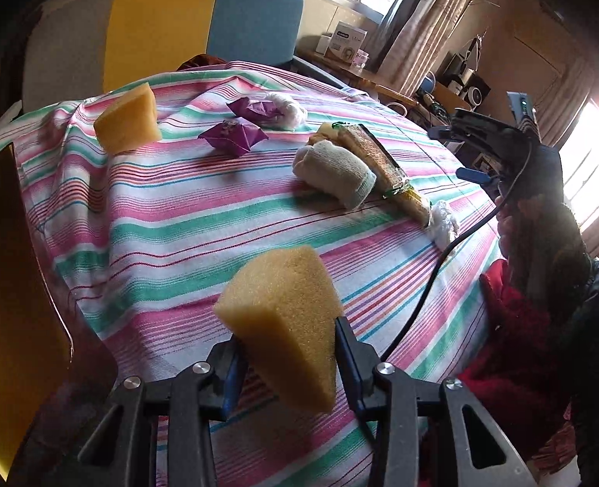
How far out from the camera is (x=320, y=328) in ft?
0.305

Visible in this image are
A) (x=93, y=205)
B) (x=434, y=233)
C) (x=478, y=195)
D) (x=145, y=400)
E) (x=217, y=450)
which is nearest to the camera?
(x=145, y=400)

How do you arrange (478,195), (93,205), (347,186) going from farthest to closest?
(478,195) → (347,186) → (93,205)

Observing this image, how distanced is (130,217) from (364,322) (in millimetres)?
182

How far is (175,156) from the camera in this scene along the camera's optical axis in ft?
0.655

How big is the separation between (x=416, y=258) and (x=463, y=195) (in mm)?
338

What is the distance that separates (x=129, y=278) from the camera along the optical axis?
10.9 centimetres

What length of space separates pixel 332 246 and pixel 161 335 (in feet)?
0.471

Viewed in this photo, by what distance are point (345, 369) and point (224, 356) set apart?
0.047 m

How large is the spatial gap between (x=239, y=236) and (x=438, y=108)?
1.950m

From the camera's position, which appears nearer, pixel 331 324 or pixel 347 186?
pixel 331 324

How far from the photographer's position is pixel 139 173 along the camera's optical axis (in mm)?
167

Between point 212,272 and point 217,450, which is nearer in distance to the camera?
point 217,450

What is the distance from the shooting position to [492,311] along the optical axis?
21.4 cm

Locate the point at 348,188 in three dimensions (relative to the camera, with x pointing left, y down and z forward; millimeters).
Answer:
(-45, -51, 214)

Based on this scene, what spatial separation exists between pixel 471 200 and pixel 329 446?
0.554 meters

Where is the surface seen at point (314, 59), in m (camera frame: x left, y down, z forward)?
(-0.082, -0.921, 0.924)

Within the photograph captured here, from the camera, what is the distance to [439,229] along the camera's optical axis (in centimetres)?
24.4

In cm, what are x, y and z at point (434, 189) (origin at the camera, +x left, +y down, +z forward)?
(-23.6, -9.7, 36.3)

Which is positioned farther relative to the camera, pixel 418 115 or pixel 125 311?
pixel 418 115

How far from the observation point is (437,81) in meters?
1.601

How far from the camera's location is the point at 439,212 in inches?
9.75

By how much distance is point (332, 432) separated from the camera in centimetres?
10.5
